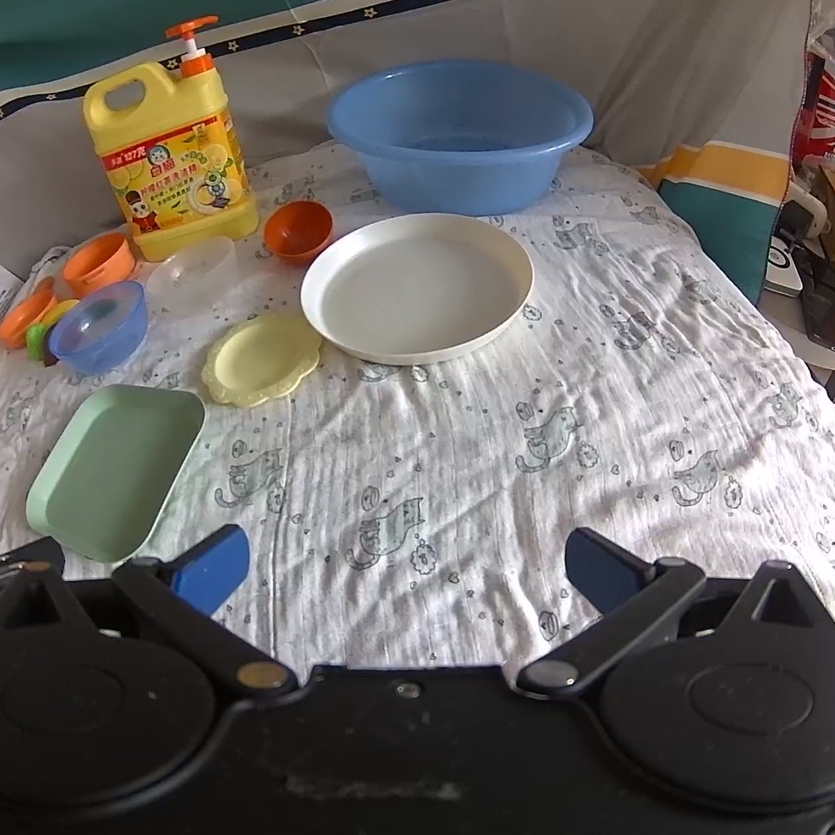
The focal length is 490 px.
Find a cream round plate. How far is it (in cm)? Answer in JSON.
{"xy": [406, 290], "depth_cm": 40.4}
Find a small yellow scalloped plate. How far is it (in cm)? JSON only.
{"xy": [260, 361], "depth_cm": 37.2}
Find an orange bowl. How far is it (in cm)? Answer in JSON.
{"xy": [300, 227], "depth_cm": 44.4}
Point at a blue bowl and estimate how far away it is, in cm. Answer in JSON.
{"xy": [458, 138], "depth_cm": 55.6}
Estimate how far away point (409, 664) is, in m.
0.226
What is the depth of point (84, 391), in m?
0.382
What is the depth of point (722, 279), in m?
0.386
